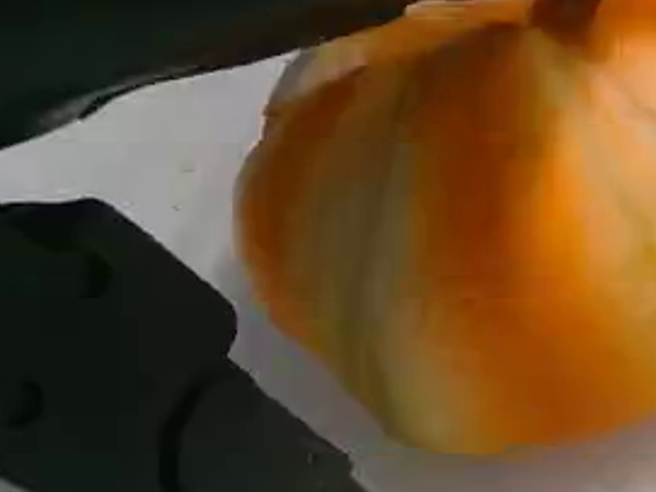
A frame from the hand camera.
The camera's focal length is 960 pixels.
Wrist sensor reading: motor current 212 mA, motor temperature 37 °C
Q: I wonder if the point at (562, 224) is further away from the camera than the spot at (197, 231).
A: No
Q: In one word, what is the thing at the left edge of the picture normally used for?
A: Gripping
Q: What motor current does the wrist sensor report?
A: 212 mA
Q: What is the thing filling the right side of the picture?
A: It is a rounded orange object with paler stripes, a bit like an onion or a small pumpkin.
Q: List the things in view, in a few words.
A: Striped orange round object, black gripper fingers, pale surface
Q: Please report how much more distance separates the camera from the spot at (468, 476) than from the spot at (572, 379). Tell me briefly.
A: by 1.3 inches
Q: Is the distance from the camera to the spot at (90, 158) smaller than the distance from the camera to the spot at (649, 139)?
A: No
